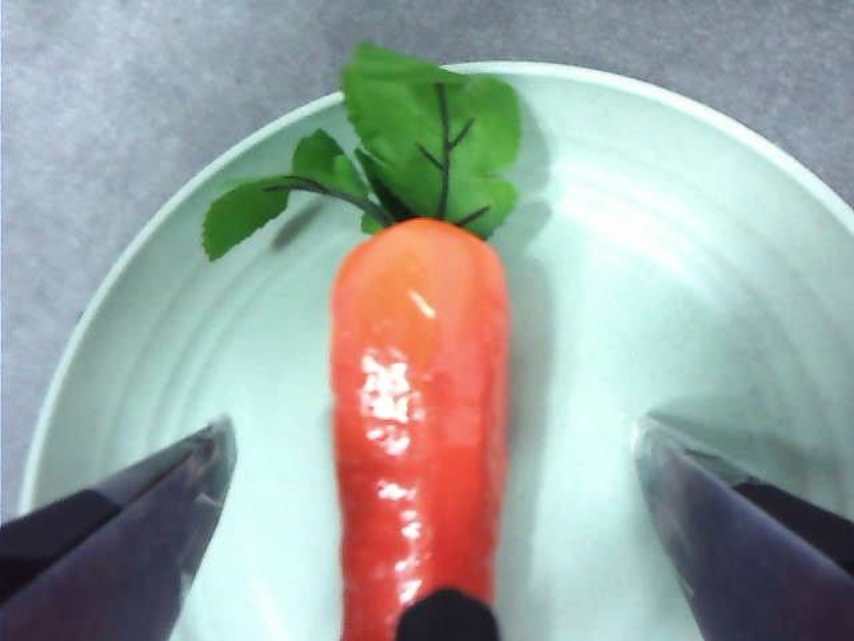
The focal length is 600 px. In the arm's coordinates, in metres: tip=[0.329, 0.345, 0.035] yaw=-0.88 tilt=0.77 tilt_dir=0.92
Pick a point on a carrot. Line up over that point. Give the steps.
Carrot: pixel (419, 401)
Going straight down, the gripper lands at: (437, 434)
Error right in the image ≈ 0.001 m
Error up in the image ≈ 0.002 m
Image right, in the arm's axes = (cos(yaw), sin(yaw)) = (cos(-0.88), sin(-0.88)) = (0.637, -0.771)
Image up, in the arm's axes = (-sin(yaw), cos(yaw)) = (0.771, 0.637)
Move = error right × image right + error up × image up = 0.001 × (0.637, -0.771) + 0.002 × (0.771, 0.637) = (0.002, 0.001) m
New position = tip + move = (0.329, 0.345) + (0.002, 0.001) = (0.331, 0.346) m
Length of the move = √(0.002² + 0.001²) = 0.002 m
Lined up before moving (within 0.02 m)? 0.002 < 0.02, so yes
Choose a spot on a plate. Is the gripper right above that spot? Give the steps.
Plate: pixel (667, 241)
Going straight down, the gripper lands at: (437, 434)
Error right in the image ≈ 0.055 m
Error up in the image ≈ 0.046 m
Image right, in the arm's axes = (cos(yaw), sin(yaw)) = (cos(-0.88), sin(-0.88)) = (0.637, -0.771)
Image up, in the arm's axes = (-sin(yaw), cos(yaw)) = (0.771, 0.637)
Move = error right × image right + error up × image up = 0.055 × (0.637, -0.771) + 0.046 × (0.771, 0.637) = (0.071, -0.013) m
New position = tip + move = (0.329, 0.345) + (0.071, -0.013) = (0.400, 0.332) m
Length of the move = √(0.071² + (-0.013)²) = 0.072 m
Lined up (within 0.02 m)? 0.072 ≥ 0.02, so no
